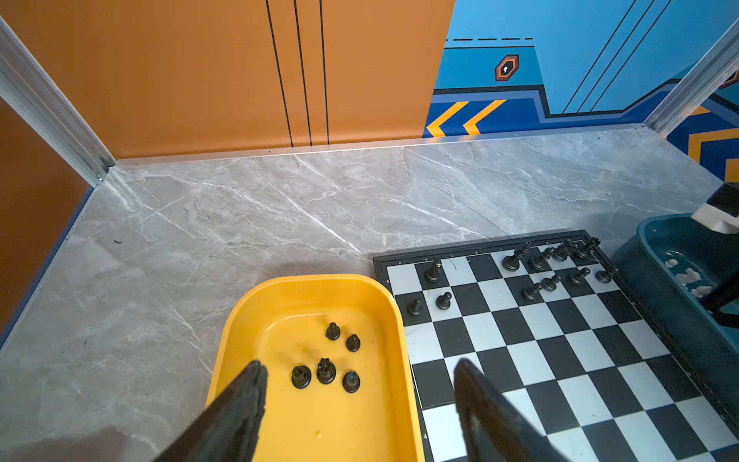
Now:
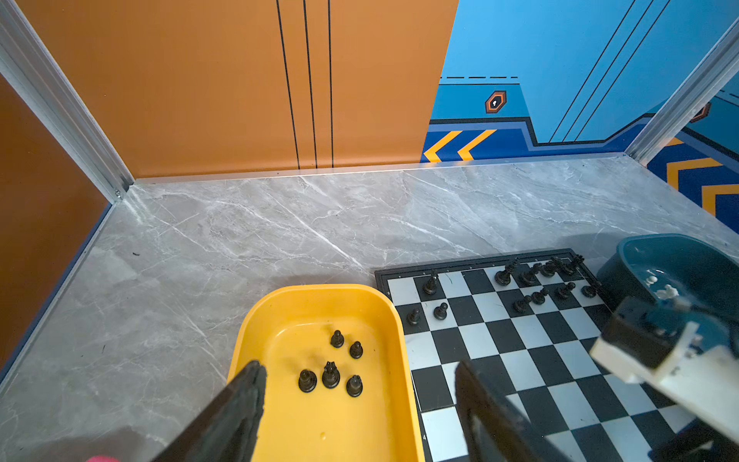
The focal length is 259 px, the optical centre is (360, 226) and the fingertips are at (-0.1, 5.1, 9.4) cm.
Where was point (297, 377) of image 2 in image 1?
[290, 373]
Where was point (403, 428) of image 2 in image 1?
[403, 427]
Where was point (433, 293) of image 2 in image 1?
[435, 281]
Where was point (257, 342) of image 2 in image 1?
[246, 336]
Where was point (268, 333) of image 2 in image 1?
[258, 326]
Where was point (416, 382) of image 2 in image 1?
[417, 376]
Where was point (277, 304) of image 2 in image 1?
[267, 296]
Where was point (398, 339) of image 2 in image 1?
[397, 332]
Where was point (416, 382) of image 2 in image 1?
[417, 377]
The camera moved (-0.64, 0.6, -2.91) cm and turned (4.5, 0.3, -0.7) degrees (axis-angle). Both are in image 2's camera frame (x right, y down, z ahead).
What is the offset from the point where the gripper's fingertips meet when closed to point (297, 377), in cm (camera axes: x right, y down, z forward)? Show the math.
Match in image 1: (290, 373)
Lens distortion: small
Corrected for the turn = (290, 373) rotated by (-4.5, -0.3, 0.7) degrees = (283, 401)
Disparity in y = 401 − 377 = 24 px
Pixels from centre = 401 − 226 = 175 px
Depth = (focal length × move down − pixels from centre × move ahead) / disparity = (259 × 0.6 − 175 × (-2.91)) / 24 = (155.4 − (-509.25)) / 24 = 664.65 / 24 = 27.7 cm
Right of the camera ≈ -6.7 cm
Down from the camera ≈ 15.1 cm
Offset = (right, down, depth) − fingertips = (-6.7, 15.1, 27.7) − (-0.1, 5.1, 9.4) = (-6.6, 10.0, 18.3) cm
Between the fingers? no
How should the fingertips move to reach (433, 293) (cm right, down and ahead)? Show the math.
Match in image 1: (435, 281)
Lens distortion: small, but non-square pixels can throw off triangulation
Estimated depth ≈ 34.1 cm
Right of the camera ≈ 9.6 cm
Down from the camera ≈ 8.2 cm
Offset = (right, down, depth) − fingertips = (9.6, 8.2, 34.1) − (-0.1, 5.1, 9.4) = (9.7, 3.1, 24.7) cm
Between the fingers? no
